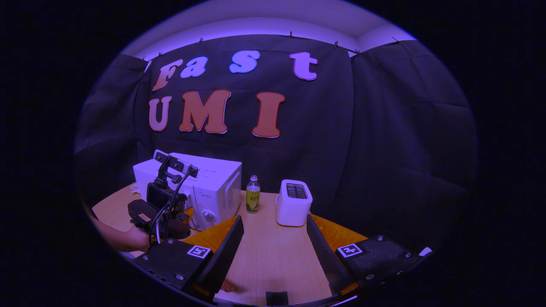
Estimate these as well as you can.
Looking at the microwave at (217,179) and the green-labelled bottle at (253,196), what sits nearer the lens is the microwave.
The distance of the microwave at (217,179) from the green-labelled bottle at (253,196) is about 21.1 cm.
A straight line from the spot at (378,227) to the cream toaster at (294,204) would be 50.6 cm long.
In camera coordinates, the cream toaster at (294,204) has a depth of 47.8 cm.
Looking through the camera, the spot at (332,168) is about 86.6 cm away.
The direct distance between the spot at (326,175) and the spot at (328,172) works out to 2.8 cm.
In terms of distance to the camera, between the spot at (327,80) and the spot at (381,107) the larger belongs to the spot at (327,80).
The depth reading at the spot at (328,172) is 87.1 cm.
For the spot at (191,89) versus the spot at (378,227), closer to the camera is the spot at (378,227).
